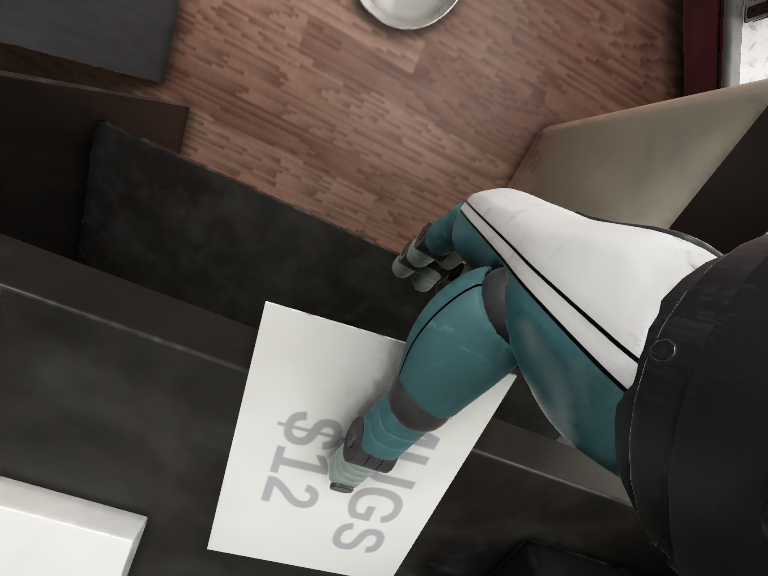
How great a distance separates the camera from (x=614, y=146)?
48.7 centimetres

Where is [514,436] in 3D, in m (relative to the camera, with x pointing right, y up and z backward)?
(0.067, -0.076, -0.175)

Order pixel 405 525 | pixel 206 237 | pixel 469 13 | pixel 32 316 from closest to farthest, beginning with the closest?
pixel 32 316 < pixel 405 525 < pixel 206 237 < pixel 469 13

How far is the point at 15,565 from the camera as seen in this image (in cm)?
16.2

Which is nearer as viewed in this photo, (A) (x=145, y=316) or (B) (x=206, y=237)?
(A) (x=145, y=316)

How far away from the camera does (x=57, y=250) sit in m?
0.553

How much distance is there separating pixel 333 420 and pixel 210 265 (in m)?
0.559

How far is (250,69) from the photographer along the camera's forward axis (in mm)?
722

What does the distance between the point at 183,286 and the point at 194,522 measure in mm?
546

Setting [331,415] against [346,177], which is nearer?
[331,415]

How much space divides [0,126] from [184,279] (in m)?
0.295

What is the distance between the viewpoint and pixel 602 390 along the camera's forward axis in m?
0.055

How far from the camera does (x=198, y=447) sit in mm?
149

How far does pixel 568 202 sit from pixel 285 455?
0.554 metres

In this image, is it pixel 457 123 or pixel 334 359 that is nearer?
pixel 334 359

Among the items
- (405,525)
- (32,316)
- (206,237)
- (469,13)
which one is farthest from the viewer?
(469,13)

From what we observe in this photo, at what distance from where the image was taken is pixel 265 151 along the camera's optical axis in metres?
0.786

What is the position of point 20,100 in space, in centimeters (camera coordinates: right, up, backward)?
(-43.1, 22.2, -40.4)

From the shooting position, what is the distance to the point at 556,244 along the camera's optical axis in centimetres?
7.3

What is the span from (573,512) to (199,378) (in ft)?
0.614

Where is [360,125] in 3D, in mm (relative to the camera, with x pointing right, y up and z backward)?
(-53, 366, -767)

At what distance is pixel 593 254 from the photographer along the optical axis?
0.214 feet

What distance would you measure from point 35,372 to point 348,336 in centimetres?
12.3
